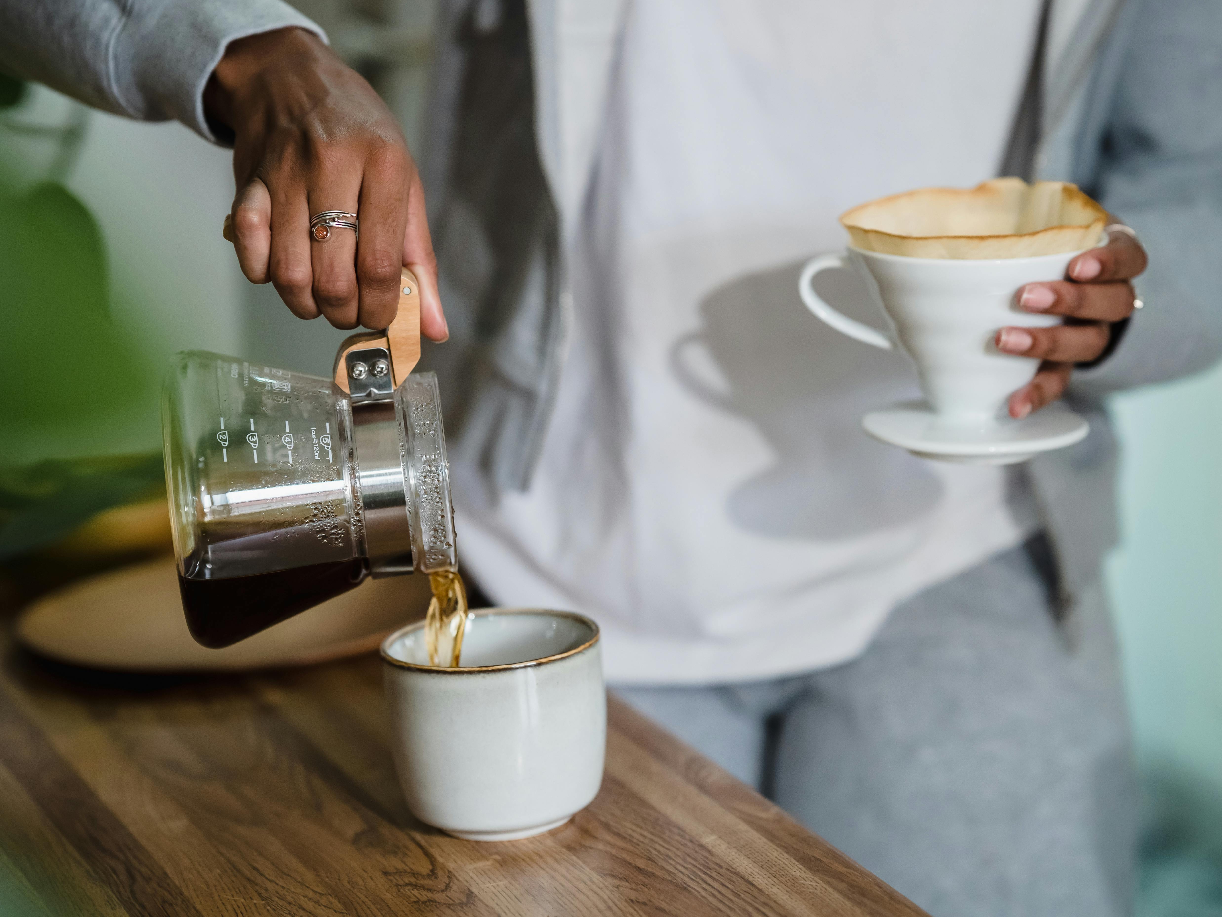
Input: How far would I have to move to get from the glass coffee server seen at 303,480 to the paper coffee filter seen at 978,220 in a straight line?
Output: 356mm
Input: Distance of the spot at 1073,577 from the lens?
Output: 934mm
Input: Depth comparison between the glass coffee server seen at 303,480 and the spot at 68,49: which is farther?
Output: the spot at 68,49
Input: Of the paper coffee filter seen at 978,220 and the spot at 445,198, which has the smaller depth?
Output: the paper coffee filter seen at 978,220
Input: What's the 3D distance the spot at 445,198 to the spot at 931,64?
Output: 316mm
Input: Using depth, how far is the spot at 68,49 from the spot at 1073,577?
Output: 627mm
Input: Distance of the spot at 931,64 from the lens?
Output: 895mm
